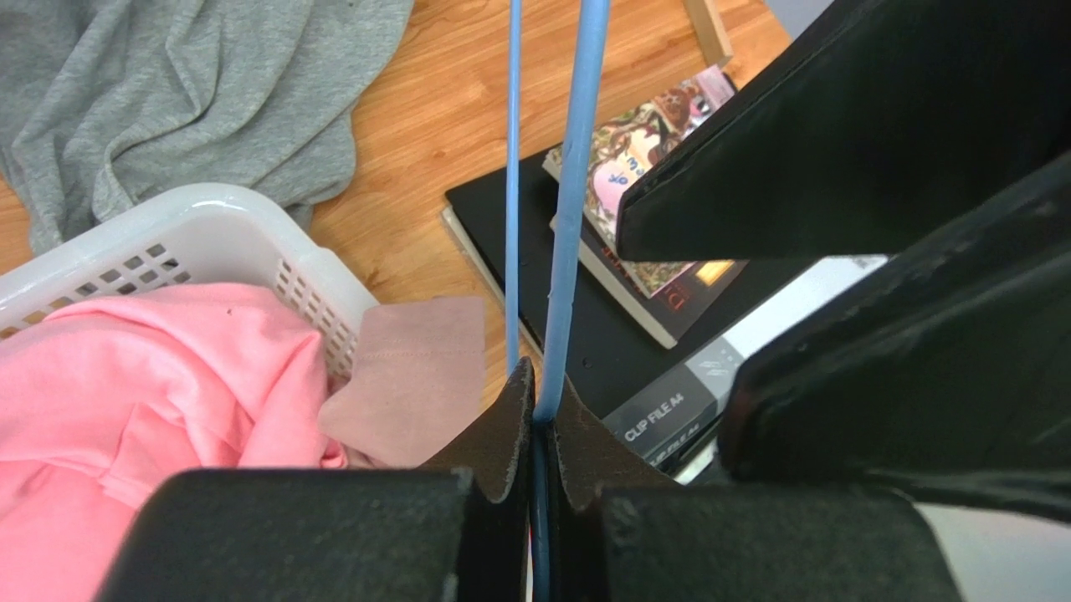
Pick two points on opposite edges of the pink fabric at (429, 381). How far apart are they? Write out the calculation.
Real span ~ 5.8 cm
Edge pixels: (348, 383), (483, 381)
Span in pixels = sqrt((483 - 348)**2 + (383 - 381)**2) = 135 px
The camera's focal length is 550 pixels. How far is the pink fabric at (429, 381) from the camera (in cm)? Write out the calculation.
Depth = focal length * real span / span in pixels = 550 * 5.8 / 135 = 23.6 cm
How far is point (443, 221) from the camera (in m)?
0.395
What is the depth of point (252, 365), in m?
0.254
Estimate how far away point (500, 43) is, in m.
0.449
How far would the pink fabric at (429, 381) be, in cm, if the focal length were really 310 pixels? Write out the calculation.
Depth = focal length * real span / span in pixels = 310 * 5.8 / 135 = 13.3 cm
